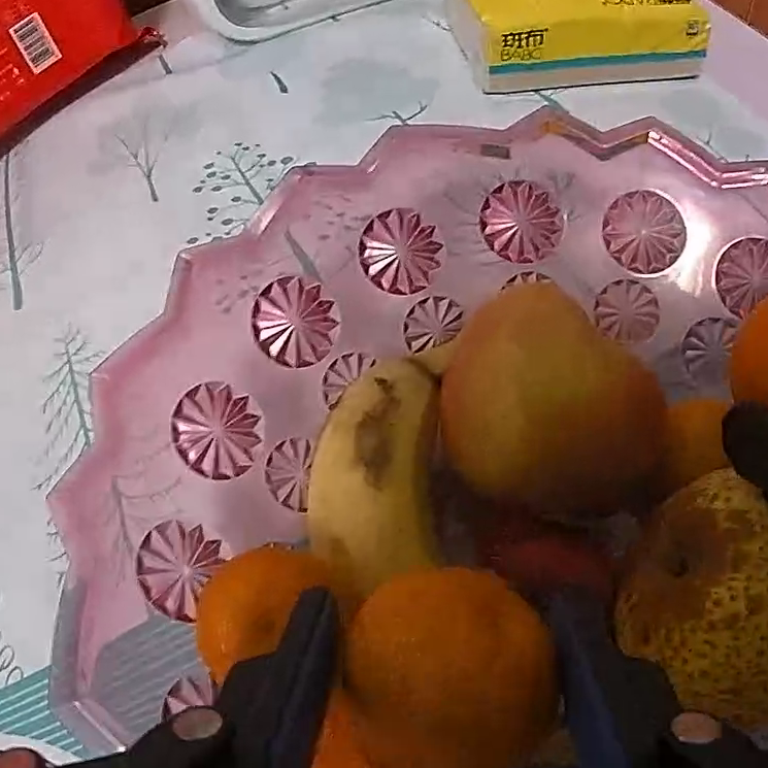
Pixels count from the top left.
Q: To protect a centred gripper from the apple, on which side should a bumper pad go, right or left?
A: right
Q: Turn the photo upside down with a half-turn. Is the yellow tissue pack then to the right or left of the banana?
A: left
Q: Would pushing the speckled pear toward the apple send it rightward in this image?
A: no
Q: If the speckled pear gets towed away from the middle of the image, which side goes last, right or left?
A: left
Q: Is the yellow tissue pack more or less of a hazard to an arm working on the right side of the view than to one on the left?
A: more
